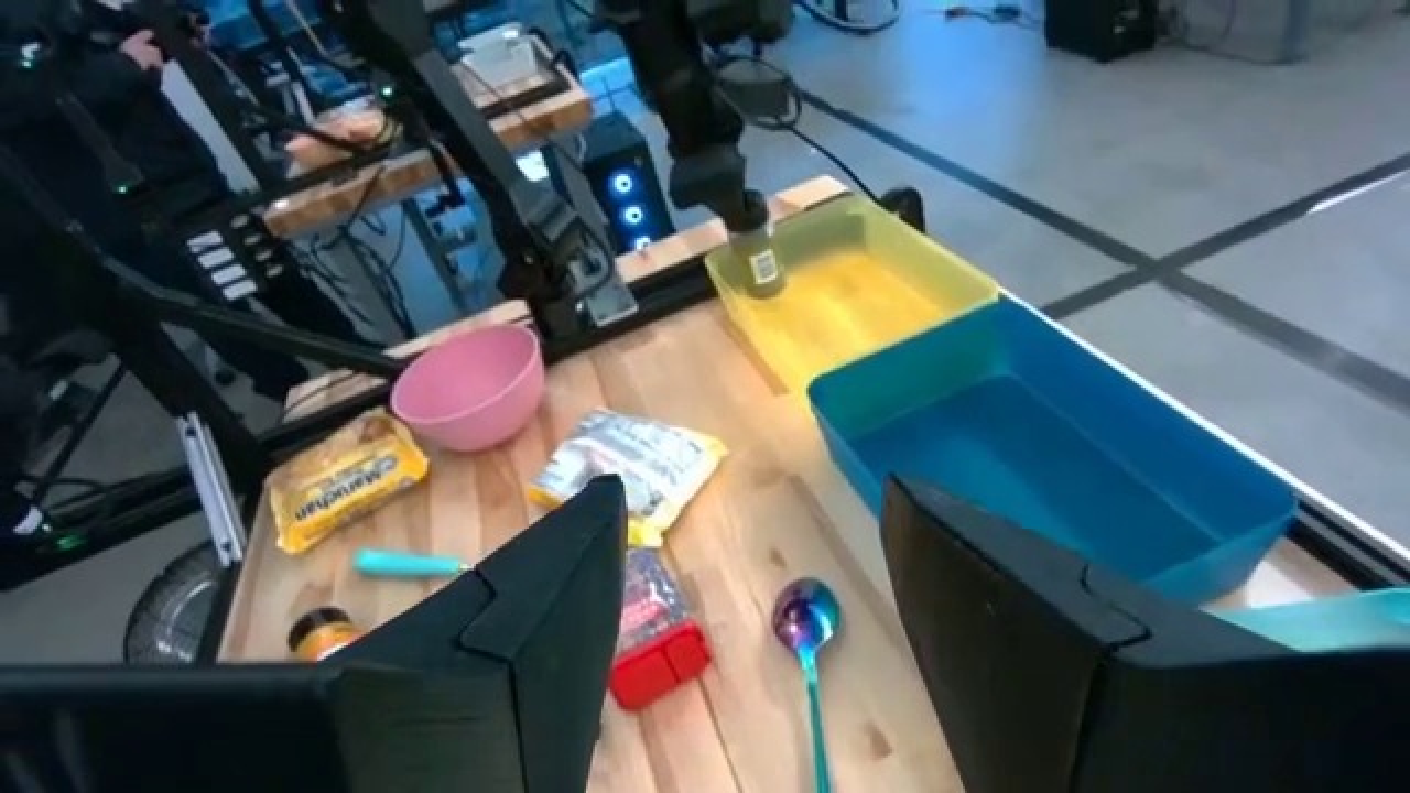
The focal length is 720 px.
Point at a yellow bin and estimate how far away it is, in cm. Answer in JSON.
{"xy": [869, 287], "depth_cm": 74.8}
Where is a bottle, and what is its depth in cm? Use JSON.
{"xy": [763, 269], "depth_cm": 73.3}
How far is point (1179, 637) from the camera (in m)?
0.062
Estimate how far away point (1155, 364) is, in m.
1.690
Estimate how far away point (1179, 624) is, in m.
0.065
